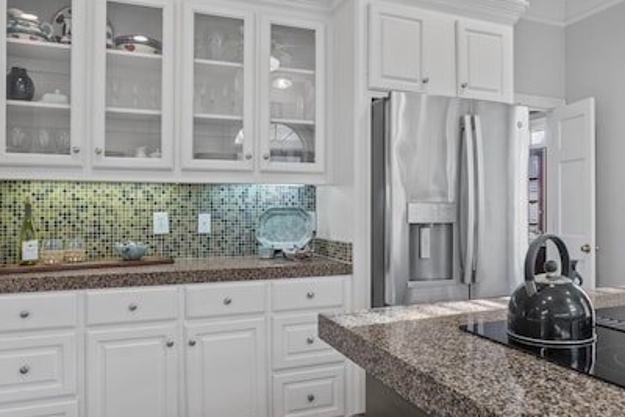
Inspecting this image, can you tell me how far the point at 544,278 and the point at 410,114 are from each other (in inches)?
73.4

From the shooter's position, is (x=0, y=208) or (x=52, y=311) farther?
(x=0, y=208)

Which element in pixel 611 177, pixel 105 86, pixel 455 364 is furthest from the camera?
pixel 611 177

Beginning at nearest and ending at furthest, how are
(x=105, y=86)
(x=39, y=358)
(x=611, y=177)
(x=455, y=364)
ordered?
1. (x=455, y=364)
2. (x=39, y=358)
3. (x=105, y=86)
4. (x=611, y=177)

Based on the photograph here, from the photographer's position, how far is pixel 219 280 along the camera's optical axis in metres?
2.68

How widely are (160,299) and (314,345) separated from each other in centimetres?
82

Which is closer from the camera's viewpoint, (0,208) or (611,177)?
(0,208)

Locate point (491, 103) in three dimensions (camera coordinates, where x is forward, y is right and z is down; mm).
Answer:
(2943, 993, -577)

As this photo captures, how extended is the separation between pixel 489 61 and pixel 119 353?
2580mm

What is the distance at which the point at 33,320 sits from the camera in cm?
242

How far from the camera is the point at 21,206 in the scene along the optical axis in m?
2.99

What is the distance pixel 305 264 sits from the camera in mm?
2862

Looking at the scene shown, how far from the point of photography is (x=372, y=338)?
1134 mm

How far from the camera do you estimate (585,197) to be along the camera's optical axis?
3606 mm

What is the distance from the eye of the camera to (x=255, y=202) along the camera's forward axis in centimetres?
336

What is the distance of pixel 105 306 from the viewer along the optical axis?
2521 millimetres

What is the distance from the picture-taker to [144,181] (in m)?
2.96

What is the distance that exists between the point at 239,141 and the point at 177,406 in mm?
1411

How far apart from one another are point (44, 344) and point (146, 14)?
169 cm

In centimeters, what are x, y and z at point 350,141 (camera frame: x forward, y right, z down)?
(296, 22, -36)

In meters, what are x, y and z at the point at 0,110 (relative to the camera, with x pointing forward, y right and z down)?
(2.68, -1.42, -0.44)

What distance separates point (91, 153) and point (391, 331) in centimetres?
212

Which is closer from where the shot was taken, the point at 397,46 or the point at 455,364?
the point at 455,364
